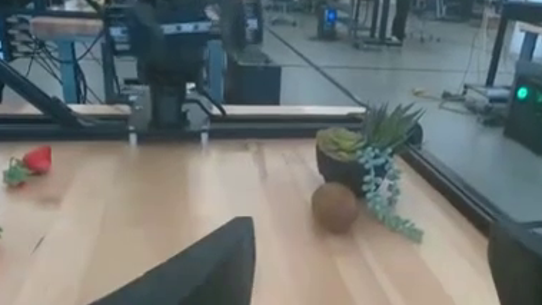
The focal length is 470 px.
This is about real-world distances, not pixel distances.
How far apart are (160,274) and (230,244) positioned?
19mm

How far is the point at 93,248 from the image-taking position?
47.5cm

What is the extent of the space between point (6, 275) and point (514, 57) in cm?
402.6

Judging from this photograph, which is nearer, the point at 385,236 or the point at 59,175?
the point at 385,236

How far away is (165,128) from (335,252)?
0.39 meters

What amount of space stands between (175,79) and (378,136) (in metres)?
0.33

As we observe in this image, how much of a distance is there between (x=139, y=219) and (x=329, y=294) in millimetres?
235

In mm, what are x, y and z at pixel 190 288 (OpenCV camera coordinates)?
(-13, 22, 75)

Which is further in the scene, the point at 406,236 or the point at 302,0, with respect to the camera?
the point at 302,0

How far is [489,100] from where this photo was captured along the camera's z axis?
362.7 cm

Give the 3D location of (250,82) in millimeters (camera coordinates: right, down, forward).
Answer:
(-99, -378, 2569)

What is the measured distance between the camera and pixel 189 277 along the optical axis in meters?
0.08

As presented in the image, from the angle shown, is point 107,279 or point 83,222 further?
point 83,222

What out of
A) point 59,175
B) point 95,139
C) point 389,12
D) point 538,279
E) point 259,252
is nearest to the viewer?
point 538,279

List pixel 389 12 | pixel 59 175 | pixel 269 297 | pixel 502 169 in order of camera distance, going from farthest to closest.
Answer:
pixel 389 12
pixel 502 169
pixel 59 175
pixel 269 297

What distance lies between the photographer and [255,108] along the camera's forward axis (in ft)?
3.04

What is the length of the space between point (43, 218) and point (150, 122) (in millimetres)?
266

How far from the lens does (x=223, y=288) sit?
0.09 m

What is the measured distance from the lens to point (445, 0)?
168.00 inches

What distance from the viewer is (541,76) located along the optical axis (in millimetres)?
3085

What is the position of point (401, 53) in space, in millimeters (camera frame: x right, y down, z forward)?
(1271, -958, 4431)

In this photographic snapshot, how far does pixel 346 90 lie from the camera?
11.775 ft

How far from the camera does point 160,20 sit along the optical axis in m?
0.58
